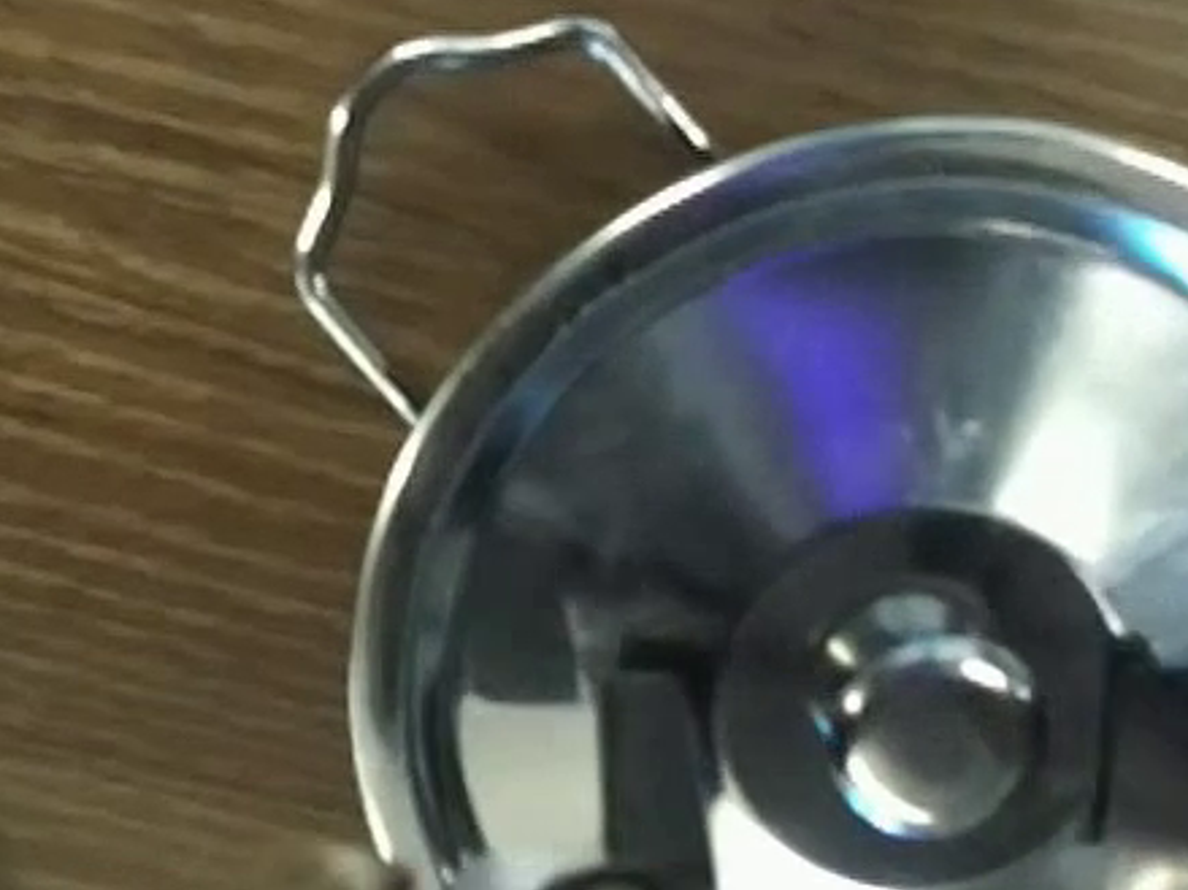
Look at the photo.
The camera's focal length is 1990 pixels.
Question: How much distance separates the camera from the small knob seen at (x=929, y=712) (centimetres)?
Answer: Maybe 17 cm.

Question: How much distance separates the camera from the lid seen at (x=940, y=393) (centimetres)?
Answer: Maybe 18 cm.

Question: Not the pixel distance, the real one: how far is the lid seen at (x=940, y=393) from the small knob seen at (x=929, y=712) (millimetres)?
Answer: Approximately 29 mm.

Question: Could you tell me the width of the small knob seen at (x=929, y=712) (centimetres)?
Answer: Just about 2 cm.

